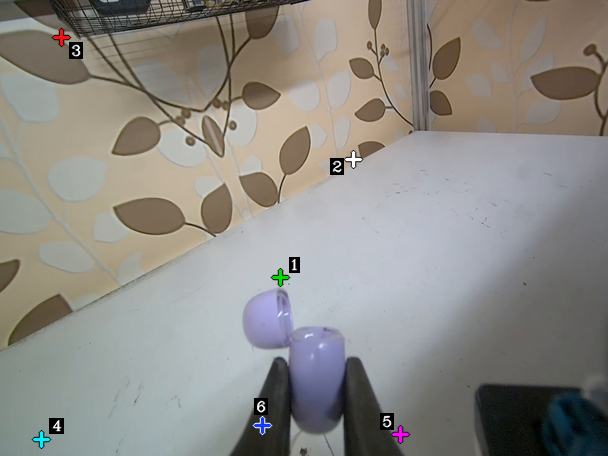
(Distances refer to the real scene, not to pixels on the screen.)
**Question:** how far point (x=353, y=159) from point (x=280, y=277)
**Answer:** 455mm.

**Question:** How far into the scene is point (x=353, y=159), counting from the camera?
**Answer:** 710mm.

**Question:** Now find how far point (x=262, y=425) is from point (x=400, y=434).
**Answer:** 170mm.

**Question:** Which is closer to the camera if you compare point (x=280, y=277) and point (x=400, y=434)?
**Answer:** Point (x=400, y=434).

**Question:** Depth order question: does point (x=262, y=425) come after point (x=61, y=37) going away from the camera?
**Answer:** No.

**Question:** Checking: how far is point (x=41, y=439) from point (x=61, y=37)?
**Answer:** 484mm.

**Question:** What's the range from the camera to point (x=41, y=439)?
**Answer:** 276mm.

